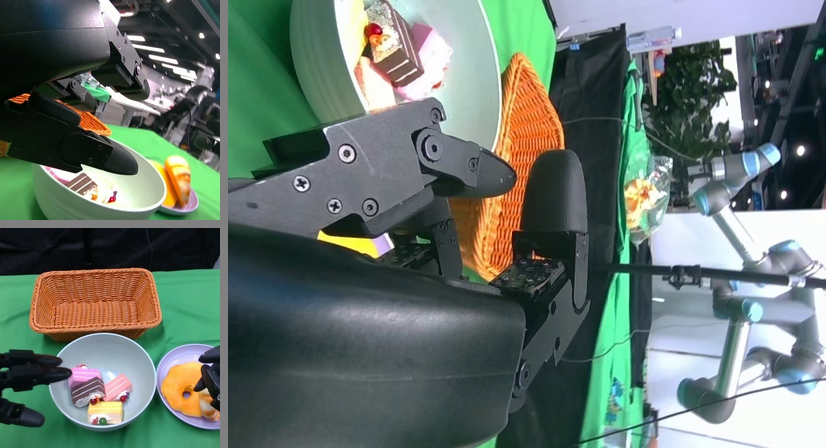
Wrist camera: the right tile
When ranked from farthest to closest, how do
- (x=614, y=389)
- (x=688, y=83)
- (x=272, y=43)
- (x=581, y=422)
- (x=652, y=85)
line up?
1. (x=688, y=83)
2. (x=652, y=85)
3. (x=614, y=389)
4. (x=581, y=422)
5. (x=272, y=43)

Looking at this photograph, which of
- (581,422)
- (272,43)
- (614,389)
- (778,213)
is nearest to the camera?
(272,43)

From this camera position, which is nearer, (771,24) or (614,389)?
(614,389)

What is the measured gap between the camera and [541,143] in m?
0.585

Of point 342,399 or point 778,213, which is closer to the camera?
point 342,399

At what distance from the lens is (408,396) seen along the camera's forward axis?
0.240 ft

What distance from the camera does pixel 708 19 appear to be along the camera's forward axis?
2470 millimetres

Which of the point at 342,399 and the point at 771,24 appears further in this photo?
the point at 771,24

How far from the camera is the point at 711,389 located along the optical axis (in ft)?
4.231

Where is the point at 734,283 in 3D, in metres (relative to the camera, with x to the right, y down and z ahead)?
(0.767, 0.228, 1.366)

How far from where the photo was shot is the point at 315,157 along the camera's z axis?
0.285 ft

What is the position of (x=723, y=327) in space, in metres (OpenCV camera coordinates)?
(0.873, 0.478, 1.636)

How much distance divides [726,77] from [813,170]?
1.715 meters

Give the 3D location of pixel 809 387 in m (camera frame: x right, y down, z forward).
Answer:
(1.041, 0.614, 1.345)

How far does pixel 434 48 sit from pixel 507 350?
0.324 metres

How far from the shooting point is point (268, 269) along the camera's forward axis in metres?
0.062

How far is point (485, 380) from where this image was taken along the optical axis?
89 mm

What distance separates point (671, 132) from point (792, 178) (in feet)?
5.879

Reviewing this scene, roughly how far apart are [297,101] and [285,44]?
1.54 inches

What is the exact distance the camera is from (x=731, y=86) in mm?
4499

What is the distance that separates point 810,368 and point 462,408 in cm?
172.3

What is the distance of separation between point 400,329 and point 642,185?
105.3 centimetres

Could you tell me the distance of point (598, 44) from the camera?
4.024 feet
